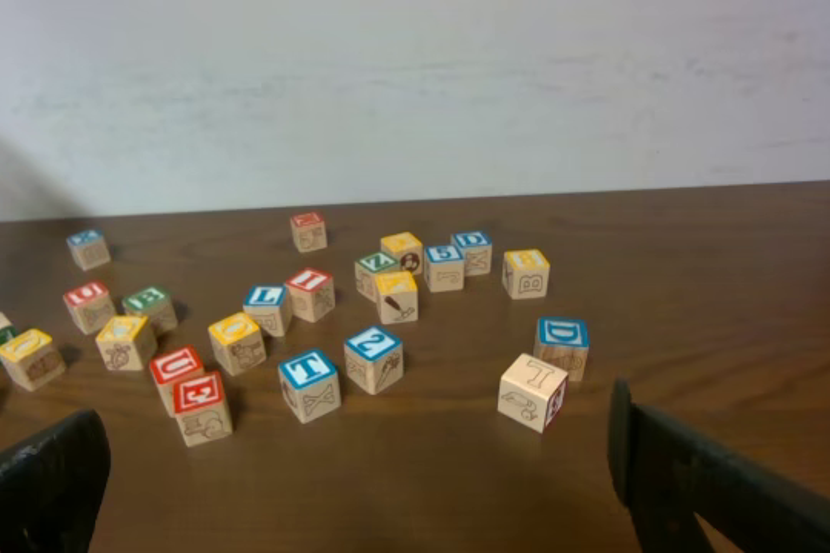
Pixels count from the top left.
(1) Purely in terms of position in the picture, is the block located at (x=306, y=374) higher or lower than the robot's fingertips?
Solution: The block located at (x=306, y=374) is higher in the picture.
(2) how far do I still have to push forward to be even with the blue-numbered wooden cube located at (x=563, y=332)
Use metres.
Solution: Approx. 0.218 metres.
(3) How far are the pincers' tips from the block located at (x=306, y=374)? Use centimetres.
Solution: 22.7 centimetres in a straight line.
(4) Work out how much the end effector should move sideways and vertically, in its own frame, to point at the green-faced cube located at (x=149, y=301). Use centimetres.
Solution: The in-plane displacement from the gripper axis to the green-faced cube located at (x=149, y=301) amounts to 17.0 centimetres to the left and 11.8 centimetres down.
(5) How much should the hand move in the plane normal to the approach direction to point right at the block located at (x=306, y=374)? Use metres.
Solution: The in-plane displacement from the gripper axis to the block located at (x=306, y=374) amounts to 0.032 metres to the left and 0.119 metres down.
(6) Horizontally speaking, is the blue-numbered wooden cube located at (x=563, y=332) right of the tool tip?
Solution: Yes.
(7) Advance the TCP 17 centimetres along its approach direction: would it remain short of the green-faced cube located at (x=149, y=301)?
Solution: Yes.
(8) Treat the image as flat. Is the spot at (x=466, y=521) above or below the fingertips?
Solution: The spot at (x=466, y=521) appears below the fingertips in the image.
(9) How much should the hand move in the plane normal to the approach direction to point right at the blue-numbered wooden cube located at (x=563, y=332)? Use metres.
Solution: Move 0.139 metres to the right and 0.104 metres down.
